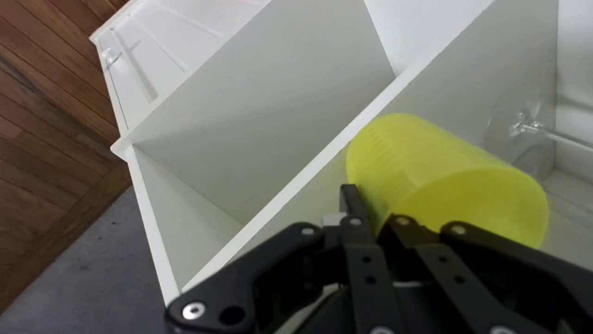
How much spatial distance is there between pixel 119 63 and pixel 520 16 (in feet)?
2.192

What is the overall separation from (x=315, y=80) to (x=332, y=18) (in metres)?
0.083

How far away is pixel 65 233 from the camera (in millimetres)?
1259

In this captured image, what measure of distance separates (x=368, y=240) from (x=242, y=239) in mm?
128

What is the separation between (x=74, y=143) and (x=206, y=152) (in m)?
0.902

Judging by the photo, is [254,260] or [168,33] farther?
[168,33]

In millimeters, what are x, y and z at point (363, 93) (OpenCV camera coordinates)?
(102, -119, 537)

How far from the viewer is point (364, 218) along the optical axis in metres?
0.130

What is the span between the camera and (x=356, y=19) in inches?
18.66

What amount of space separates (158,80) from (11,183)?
952mm

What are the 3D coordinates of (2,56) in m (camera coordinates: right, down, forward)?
(-0.827, -0.314, 0.950)

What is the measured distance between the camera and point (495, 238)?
115 mm

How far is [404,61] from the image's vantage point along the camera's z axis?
495 millimetres

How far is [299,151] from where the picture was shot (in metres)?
0.532

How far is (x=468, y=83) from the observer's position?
0.261 meters

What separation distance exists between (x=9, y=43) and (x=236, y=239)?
3.664 feet

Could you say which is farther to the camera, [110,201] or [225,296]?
[110,201]

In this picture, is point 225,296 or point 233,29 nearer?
point 225,296

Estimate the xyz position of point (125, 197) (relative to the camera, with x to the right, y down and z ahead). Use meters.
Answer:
(-0.653, 0.109, 1.277)

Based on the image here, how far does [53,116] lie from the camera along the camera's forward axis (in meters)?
1.063

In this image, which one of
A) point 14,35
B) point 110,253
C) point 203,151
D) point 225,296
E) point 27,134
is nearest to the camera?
point 225,296

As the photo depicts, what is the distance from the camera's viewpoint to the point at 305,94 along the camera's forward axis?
492mm

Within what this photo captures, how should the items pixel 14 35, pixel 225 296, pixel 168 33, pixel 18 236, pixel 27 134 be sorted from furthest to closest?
pixel 18 236
pixel 27 134
pixel 14 35
pixel 168 33
pixel 225 296
